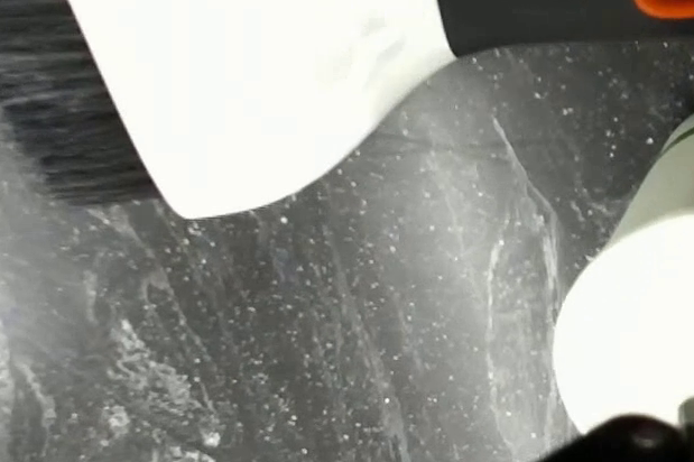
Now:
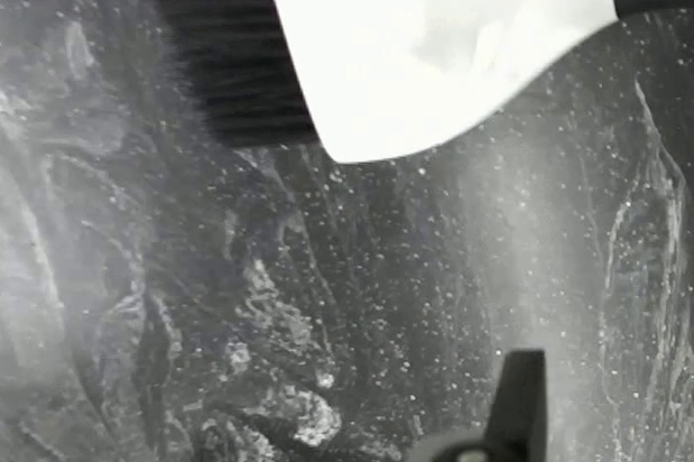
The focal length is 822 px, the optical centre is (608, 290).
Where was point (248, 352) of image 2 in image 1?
[126, 415]
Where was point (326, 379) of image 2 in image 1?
[212, 438]
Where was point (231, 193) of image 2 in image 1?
[86, 252]
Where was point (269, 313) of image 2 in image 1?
[143, 374]
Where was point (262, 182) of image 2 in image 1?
[118, 239]
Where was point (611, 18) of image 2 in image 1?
[449, 59]
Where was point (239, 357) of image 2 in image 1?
[118, 420]
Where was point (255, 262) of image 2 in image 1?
[121, 323]
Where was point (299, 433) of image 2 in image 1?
out of view
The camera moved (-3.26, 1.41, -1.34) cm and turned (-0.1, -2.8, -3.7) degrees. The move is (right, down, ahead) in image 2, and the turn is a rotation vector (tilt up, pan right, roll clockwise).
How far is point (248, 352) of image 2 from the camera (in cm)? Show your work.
In image 1: (126, 415)
Lens distortion: small
Corrected for the turn = (126, 415) rotated by (0.1, 2.8, 3.7) degrees = (172, 381)
Disparity in x = 172 - 248 = -76 px
Pixels from centre = 172 - 608 = -436 px
Depth = (focal length × move right - pixels from centre × move ahead) / disparity = (822 × (-3.26) - (-436) × (-1.34)) / (-76) = (-2679.72 - 584.24) / (-76) = -3263.96 / (-76) = 42.9 cm
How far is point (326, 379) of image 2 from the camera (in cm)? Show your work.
In image 1: (212, 438)
Lens distortion: small
Corrected for the turn = (212, 438) rotated by (0.1, 2.8, 3.7) degrees = (252, 409)
Disparity in x = 252 - 326 = -74 px
Pixels from centre = 252 - 608 = -356 px
Depth = (focal length × move right - pixels from centre × move ahead) / disparity = (822 × (-3.26) - (-356) × (-1.34)) / (-74) = (-2679.72 - 477.04) / (-74) = -3156.76 / (-74) = 42.7 cm
